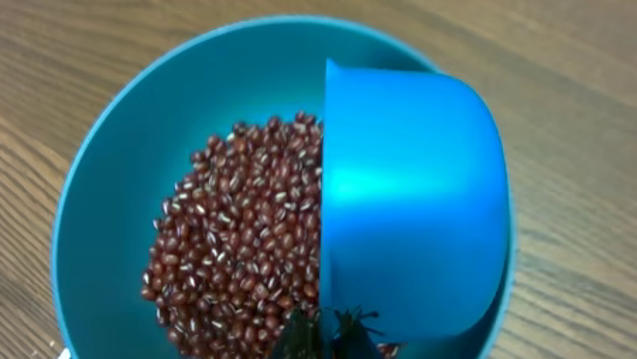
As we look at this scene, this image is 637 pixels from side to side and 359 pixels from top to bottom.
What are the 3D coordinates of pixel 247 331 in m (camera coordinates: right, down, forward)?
(-0.030, 0.065, 0.198)

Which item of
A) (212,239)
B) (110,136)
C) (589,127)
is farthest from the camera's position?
(589,127)

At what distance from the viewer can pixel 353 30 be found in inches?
7.13

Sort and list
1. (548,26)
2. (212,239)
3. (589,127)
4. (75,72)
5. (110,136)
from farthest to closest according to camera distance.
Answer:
1. (75,72)
2. (548,26)
3. (589,127)
4. (212,239)
5. (110,136)

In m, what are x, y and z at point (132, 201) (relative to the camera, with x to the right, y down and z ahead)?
(-0.083, 0.010, 0.207)

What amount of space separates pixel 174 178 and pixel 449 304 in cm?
15.6

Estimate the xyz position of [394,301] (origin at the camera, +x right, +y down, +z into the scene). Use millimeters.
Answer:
(19, 30, 111)

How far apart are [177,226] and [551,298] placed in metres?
0.197

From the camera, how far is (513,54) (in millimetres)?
283

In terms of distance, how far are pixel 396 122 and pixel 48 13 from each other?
319 millimetres

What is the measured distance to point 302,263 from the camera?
20.7 cm

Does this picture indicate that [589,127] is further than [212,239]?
Yes

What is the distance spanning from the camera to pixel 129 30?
0.317 metres

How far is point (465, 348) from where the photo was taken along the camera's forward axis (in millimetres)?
158

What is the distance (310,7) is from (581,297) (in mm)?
241

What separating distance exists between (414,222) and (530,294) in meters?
0.176

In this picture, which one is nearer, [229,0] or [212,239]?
[212,239]

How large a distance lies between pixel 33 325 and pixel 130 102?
6.50 inches

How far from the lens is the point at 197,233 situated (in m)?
0.212

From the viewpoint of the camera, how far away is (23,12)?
33.0 cm

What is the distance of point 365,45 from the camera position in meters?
0.185

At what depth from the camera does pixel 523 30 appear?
28.7 cm

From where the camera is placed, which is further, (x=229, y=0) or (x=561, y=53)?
(x=229, y=0)
